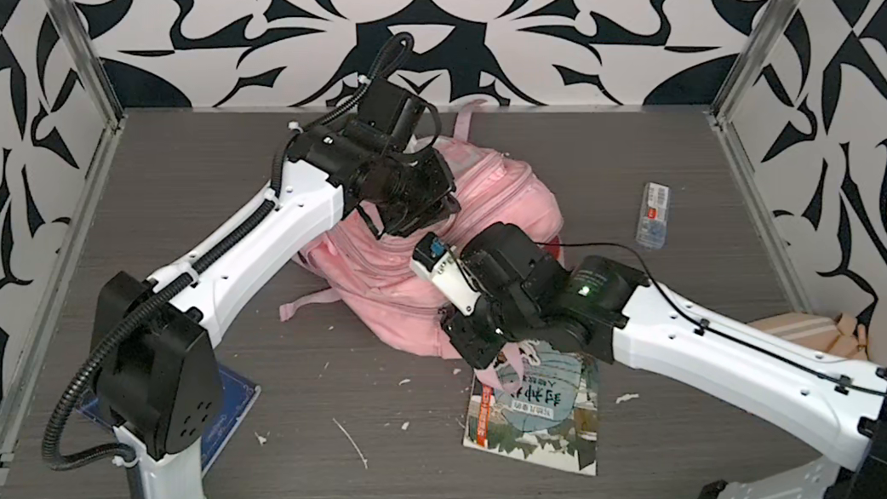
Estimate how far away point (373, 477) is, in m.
0.831
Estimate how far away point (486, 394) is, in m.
0.880
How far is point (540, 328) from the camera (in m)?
0.577
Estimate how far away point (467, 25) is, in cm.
114.1
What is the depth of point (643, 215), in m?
1.077
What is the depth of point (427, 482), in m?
0.822
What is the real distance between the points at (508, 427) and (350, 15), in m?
0.712
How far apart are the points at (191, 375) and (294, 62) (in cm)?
81.5
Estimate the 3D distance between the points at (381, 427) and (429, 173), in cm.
36.2
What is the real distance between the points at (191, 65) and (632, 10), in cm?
80.8
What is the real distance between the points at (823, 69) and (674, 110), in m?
0.289
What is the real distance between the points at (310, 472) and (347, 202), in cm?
43.3
